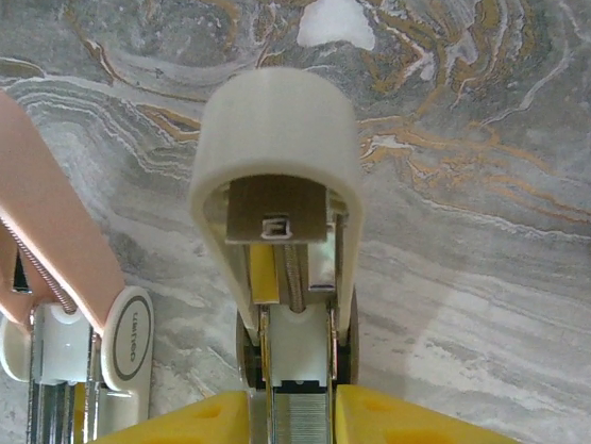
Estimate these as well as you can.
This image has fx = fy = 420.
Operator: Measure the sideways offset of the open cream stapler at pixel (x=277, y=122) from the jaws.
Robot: Left: 0.1 inches.
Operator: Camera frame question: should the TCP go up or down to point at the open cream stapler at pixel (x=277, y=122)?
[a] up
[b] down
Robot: [a] up
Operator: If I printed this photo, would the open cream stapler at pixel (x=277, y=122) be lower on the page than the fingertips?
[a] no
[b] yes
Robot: [a] no
